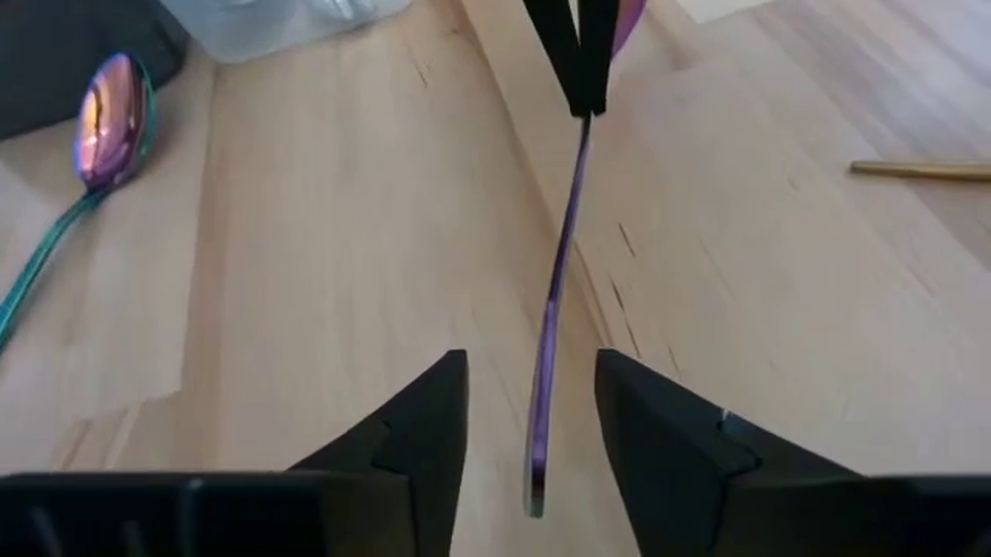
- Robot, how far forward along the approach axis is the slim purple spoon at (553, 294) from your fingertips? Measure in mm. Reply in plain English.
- Counting only the direction the gripper points, the slim purple spoon at (553, 294) is ahead of the jaw tips by 58 millimeters.
